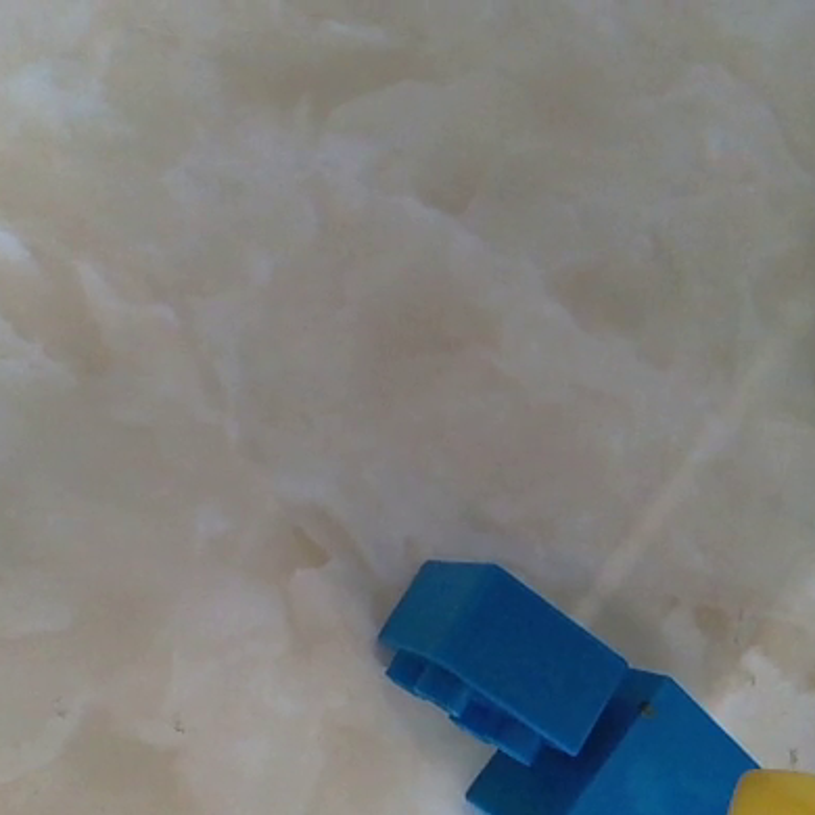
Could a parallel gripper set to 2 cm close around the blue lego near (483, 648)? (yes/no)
no
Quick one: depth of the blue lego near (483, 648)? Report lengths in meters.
around 0.14 m
